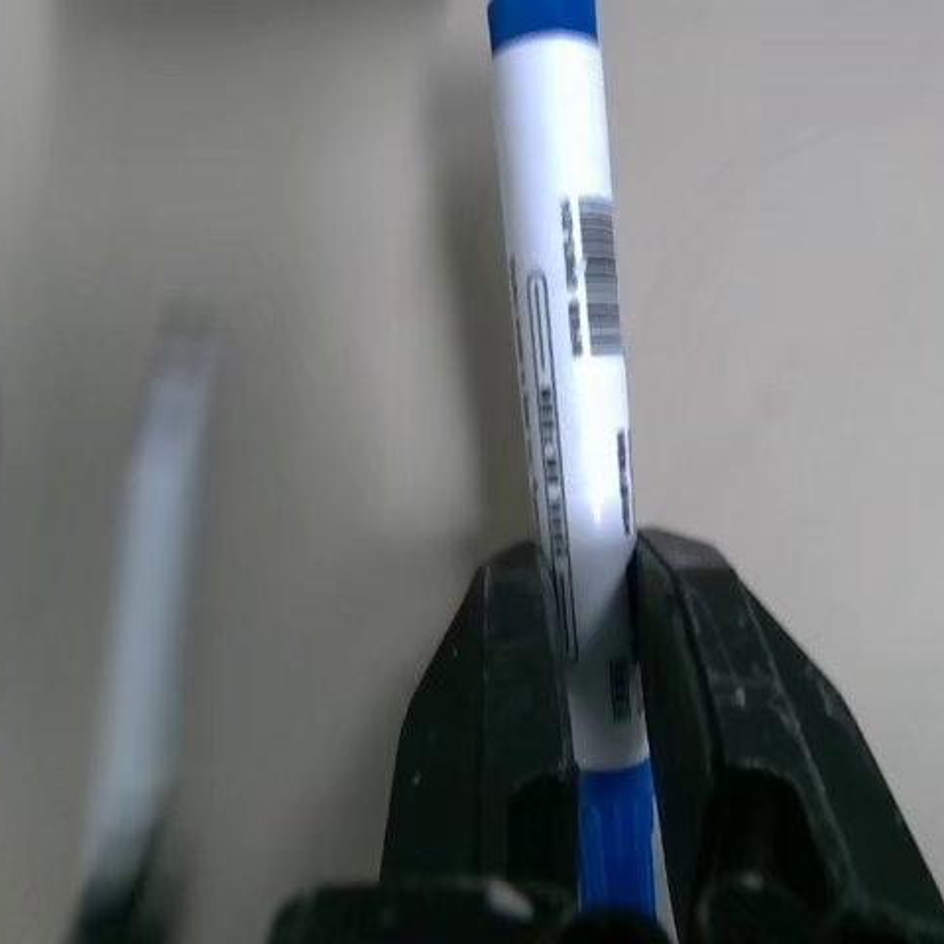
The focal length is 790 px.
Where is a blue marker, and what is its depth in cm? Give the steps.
Pixel: (545, 54)
Edges: (529, 460), (629, 452)
Size in pixels = √((629 - 529)² + (460 - 452)²) = 100 px
True size ≈ 1.2 cm
Distance = focal length · true size / size in pixels = 790 · 1.2 / 100 = 9.5 cm
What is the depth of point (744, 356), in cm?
11.7
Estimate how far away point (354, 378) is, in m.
0.12
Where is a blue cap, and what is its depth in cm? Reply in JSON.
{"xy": [616, 797], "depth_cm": 9.6}
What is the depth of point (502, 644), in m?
0.07
